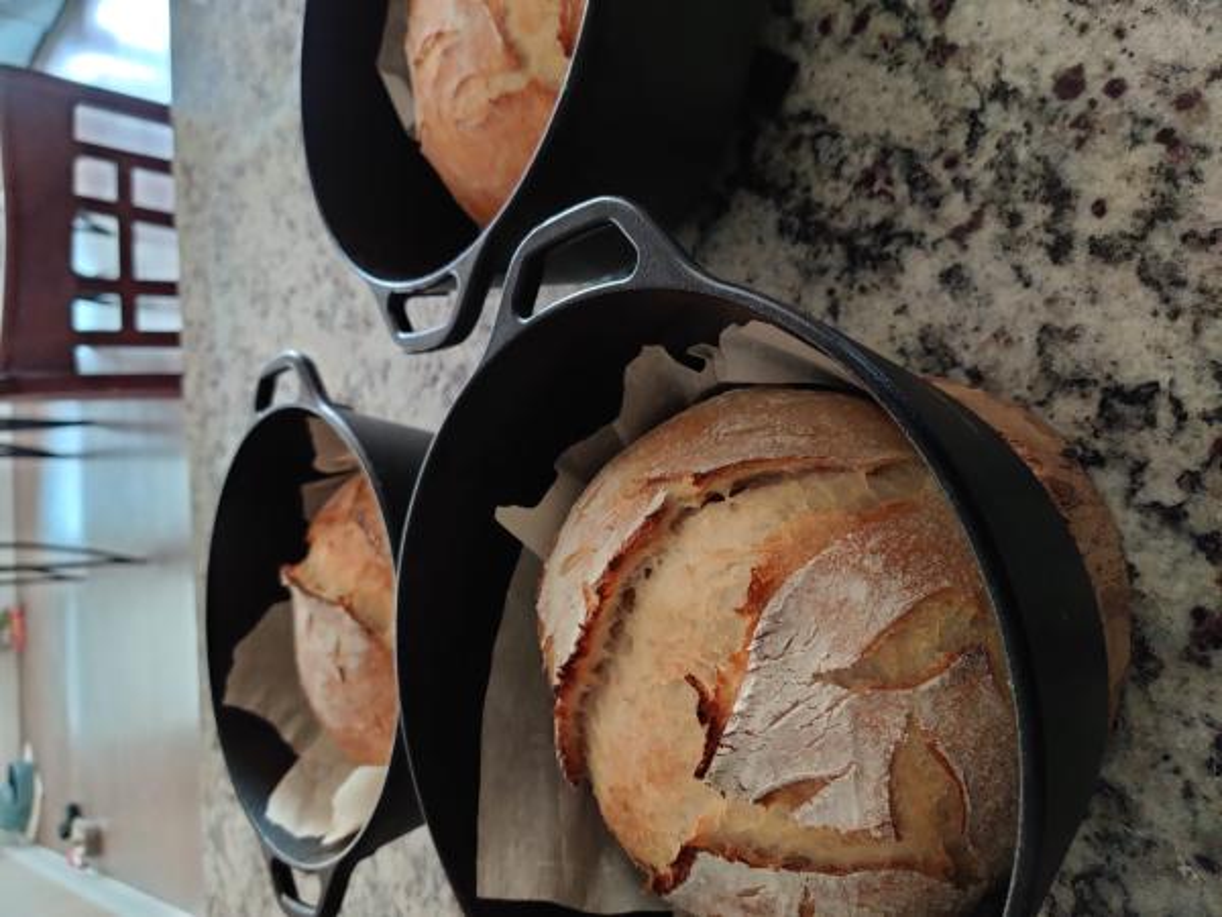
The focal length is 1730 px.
In this picture, how far from the camera is the small bread loaf at (347, 624)?

104.1 centimetres

